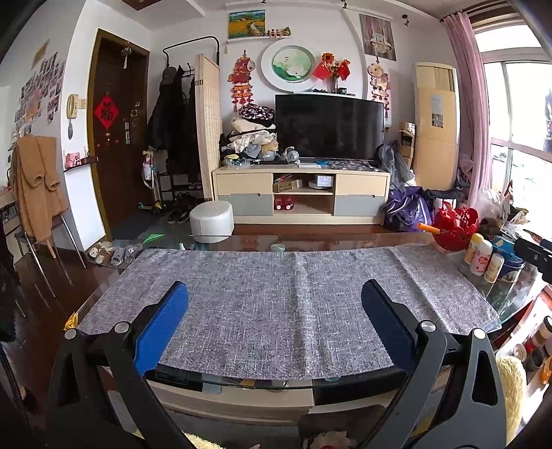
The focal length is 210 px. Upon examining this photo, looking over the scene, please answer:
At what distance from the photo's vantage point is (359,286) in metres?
0.47

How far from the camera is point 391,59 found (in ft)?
5.14

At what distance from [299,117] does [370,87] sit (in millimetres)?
885

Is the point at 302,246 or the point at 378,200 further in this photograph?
the point at 378,200

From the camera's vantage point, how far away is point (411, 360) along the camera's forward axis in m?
0.06

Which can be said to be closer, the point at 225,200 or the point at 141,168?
the point at 225,200

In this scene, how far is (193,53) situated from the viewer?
1628 mm

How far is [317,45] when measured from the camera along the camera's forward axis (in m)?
1.61

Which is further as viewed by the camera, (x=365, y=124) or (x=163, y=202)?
(x=163, y=202)

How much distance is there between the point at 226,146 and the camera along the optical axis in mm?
1821

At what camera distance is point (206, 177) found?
162.8 cm

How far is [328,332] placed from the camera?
352 millimetres

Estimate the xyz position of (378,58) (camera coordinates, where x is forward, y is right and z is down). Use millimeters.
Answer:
(1591, 1107, -1777)

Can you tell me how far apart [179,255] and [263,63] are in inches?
80.49

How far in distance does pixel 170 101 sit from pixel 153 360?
230.6cm

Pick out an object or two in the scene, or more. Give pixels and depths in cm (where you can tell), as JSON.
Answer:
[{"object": "glass table", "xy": [511, 301]}, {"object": "grey cloth mat", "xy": [276, 304], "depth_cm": 42.9}]

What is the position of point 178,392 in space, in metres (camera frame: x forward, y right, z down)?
(0.309, -0.210, 0.363)

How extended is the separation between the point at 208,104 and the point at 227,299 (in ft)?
5.21
